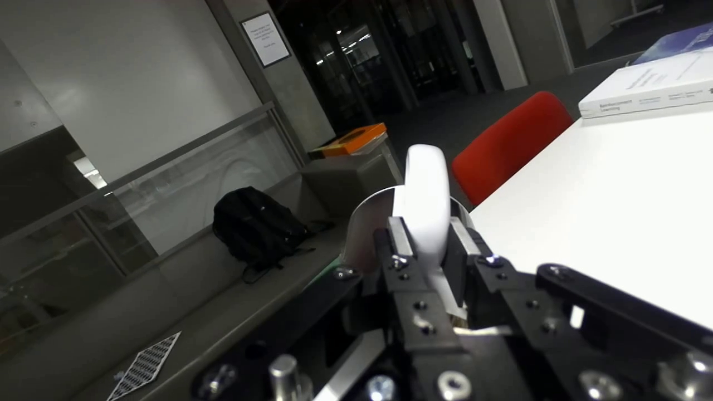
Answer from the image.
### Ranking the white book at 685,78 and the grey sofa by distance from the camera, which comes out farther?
The grey sofa

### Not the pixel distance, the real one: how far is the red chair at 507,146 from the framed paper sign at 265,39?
2008 mm

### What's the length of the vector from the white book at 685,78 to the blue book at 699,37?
251 mm

